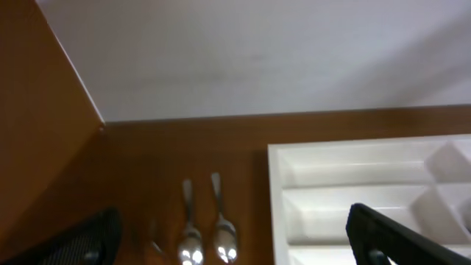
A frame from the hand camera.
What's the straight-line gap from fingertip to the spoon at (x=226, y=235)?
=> About 33 centimetres.
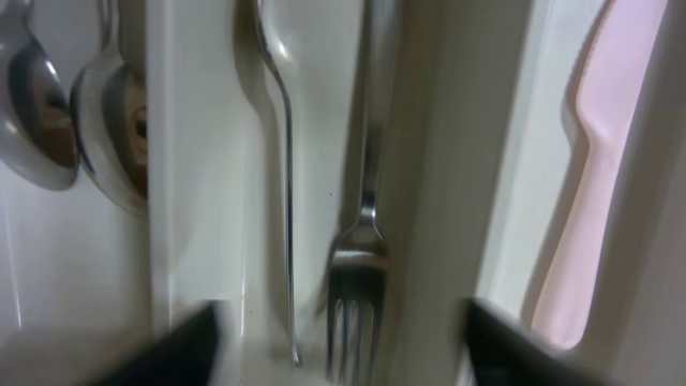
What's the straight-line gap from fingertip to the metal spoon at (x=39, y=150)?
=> About 15 centimetres.
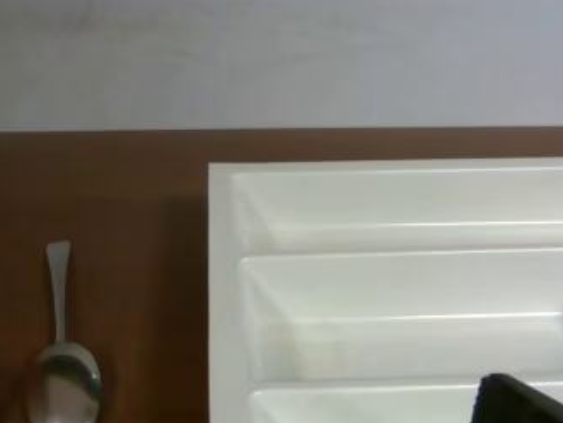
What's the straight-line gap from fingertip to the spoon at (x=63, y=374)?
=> About 23 centimetres.
